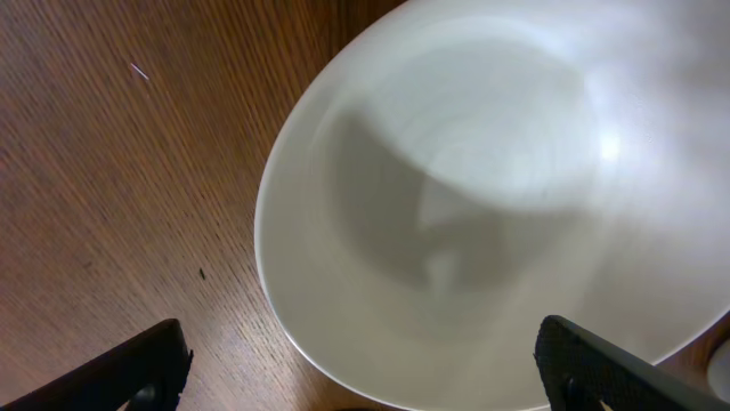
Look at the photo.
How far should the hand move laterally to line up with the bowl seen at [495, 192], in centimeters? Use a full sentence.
Measured sideways from the fingers, the position of the bowl seen at [495, 192] is 4.6 centimeters right.
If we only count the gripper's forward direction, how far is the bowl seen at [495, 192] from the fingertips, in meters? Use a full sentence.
The remaining forward travel before the fingers are even with the bowl seen at [495, 192] is 0.048 meters.
